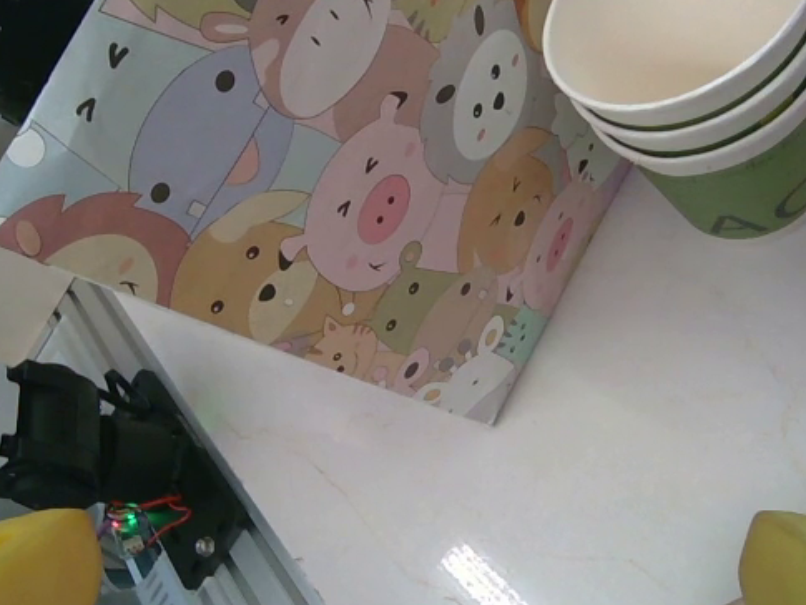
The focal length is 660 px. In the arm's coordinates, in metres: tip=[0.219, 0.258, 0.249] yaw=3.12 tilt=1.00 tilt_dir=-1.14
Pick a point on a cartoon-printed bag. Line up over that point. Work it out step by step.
Cartoon-printed bag: pixel (301, 137)
Spot straight below the gripper: (734, 571)
Error right in the picture ≈ -0.068 m
Error up in the picture ≈ 0.122 m
Picture right, in the arm's axes = (cos(yaw), sin(yaw)) = (cos(3.12), sin(3.12)) = (-1.000, 0.022)
Picture up, in the arm's axes = (-sin(yaw), cos(yaw)) = (-0.022, -1.000)
Move = error right * picture right + error up * picture up = -0.068 * (-1.000, 0.022) + 0.122 * (-0.022, -1.000) = (0.065, -0.123) m
Target = tip + move = (0.219, 0.258) + (0.065, -0.123) = (0.284, 0.135) m
Distance to move = sqrt(0.065^2 + (-0.123)^2) = 0.139 m
Lined up to begin with (within 0.02 m)? 0.139 >= 0.02, so no
